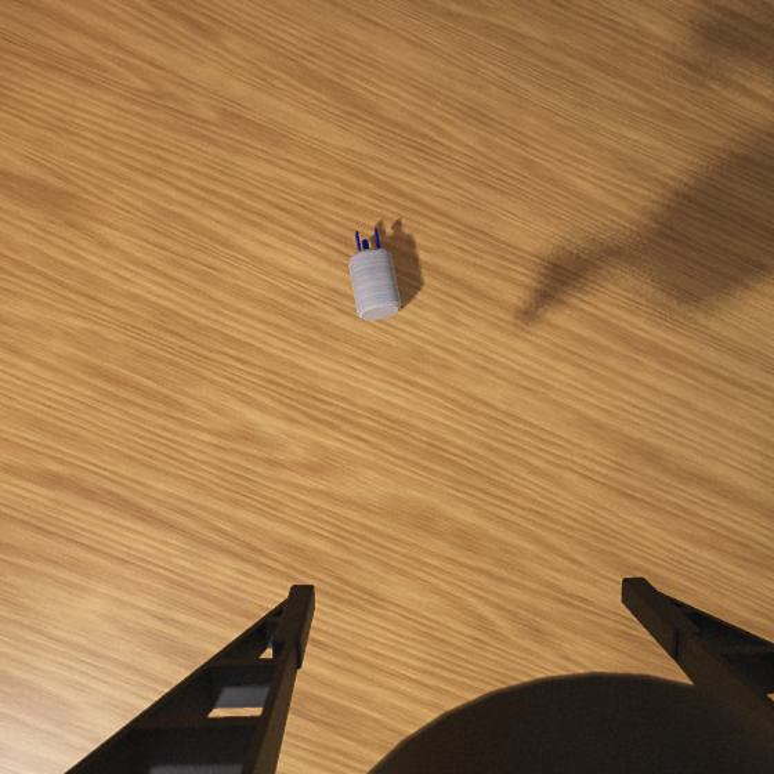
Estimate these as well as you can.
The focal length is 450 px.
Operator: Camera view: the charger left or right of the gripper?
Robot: Left.
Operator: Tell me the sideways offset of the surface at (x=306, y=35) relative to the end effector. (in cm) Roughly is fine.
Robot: 8 cm left.
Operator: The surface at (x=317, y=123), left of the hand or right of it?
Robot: Left.
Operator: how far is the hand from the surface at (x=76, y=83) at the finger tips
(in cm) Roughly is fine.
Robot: Around 40 cm.
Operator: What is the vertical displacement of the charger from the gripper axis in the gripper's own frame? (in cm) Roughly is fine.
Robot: 11 cm up.
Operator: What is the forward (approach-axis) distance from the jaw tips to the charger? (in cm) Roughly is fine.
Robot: Around 16 cm.
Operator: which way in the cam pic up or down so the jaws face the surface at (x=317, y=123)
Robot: Up.
